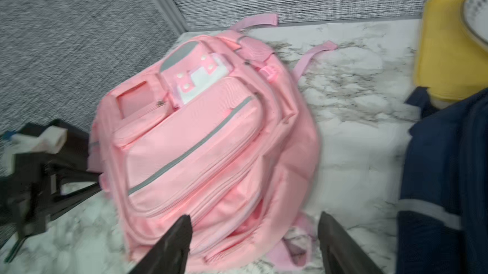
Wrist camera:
Q: you're the gripper. is the zipper track at (149, 180) less than 8 cm from your fingertips?
A: nope
